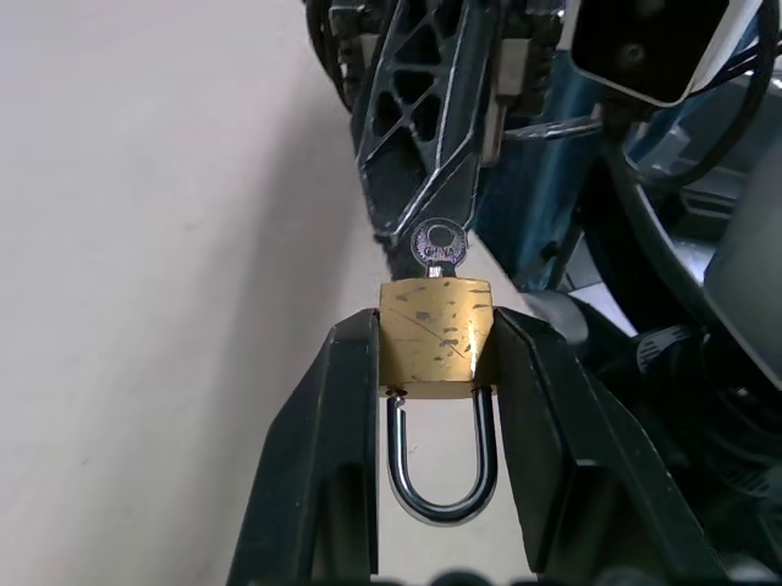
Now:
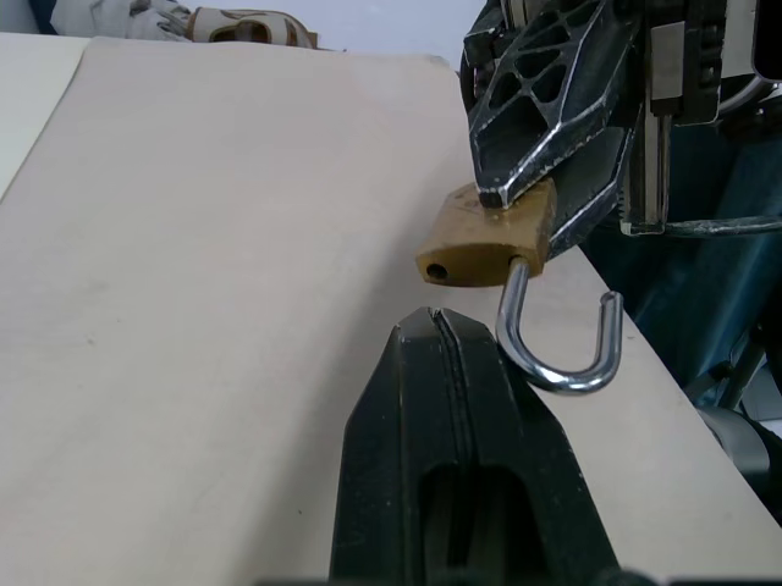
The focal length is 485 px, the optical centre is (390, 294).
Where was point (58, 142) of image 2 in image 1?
out of view
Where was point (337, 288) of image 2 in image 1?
[140, 227]
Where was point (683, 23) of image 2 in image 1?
moved
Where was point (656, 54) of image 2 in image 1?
moved
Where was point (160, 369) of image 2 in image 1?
out of view
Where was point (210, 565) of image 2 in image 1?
out of view
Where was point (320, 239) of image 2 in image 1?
[110, 167]
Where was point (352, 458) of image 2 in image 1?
on the gripper
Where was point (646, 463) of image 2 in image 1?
hidden
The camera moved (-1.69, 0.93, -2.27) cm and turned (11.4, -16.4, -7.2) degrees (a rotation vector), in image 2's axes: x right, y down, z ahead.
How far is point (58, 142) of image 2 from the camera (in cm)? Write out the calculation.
Match in image 1: out of view, so can't triangulate
Estimated depth ≈ 36.6 cm
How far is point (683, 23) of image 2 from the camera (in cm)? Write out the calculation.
Match in image 1: it moved, so can't triangulate
Estimated depth ≈ 10.9 cm
